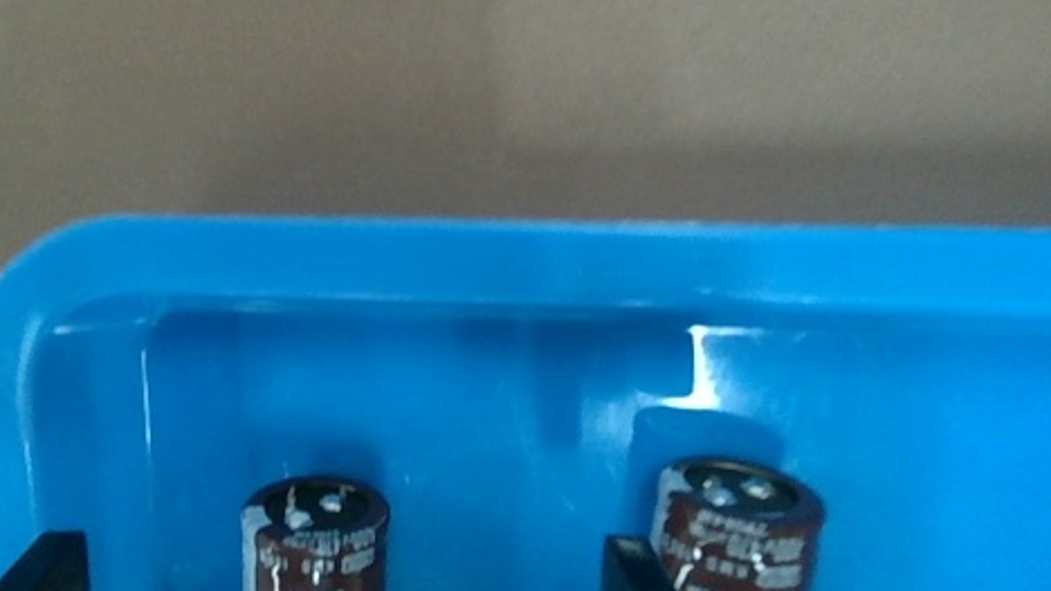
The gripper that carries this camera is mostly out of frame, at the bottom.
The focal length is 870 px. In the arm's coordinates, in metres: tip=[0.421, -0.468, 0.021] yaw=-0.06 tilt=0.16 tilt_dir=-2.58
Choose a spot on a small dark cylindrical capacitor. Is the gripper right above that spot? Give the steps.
Small dark cylindrical capacitor: at (315, 531)
Spot straight below the gripper: (346, 581)
Error right in the picture: about -0.007 m
Error up in the picture: about 0.009 m
Picture right, in the arm's axes = (cos(yaw), sin(yaw)) = (cos(-0.06), sin(-0.06)) = (0.998, -0.060)
Picture up, in the arm's axes = (-sin(yaw), cos(yaw)) = (0.060, 0.998)
Move = error right * picture right + error up * picture up = -0.007 * (0.998, -0.060) + 0.009 * (0.060, 0.998) = (-0.006, 0.009) m
Goal = tip + move = (0.421, -0.468) + (-0.006, 0.009) = (0.415, -0.459) m
Length of the move = sqrt((-0.006)^2 + 0.009^2) = 0.011 m
Lined up (within 0.02 m)? 0.011 < 0.02, so yes
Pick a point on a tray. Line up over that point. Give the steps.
Tray: at (510, 374)
Spot straight below the gripper: (346, 581)
Error right in the picture: about 0.031 m
Error up in the picture: about 0.033 m
Picture right, in the arm's axes = (cos(yaw), sin(yaw)) = (cos(-0.06), sin(-0.06)) = (0.998, -0.060)
Picture up, in the arm's axes = (-sin(yaw), cos(yaw)) = (0.060, 0.998)
Move = error right * picture right + error up * picture up = 0.031 * (0.998, -0.060) + 0.033 * (0.060, 0.998) = (0.033, 0.031) m
Goal = tip + move = (0.421, -0.468) + (0.033, 0.031) = (0.454, -0.437) m
Length of the move = sqrt(0.033^2 + 0.031^2) = 0.045 m
Lined up already (within 0.02 m)? 0.045 >= 0.02, so no
